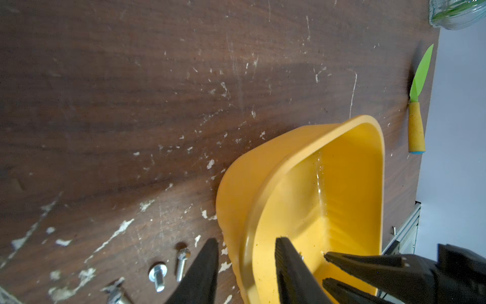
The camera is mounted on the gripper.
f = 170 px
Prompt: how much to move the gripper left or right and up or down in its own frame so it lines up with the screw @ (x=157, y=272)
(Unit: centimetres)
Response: 6.2 left, 4.0 down

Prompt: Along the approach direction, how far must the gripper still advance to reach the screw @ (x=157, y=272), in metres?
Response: 0.009

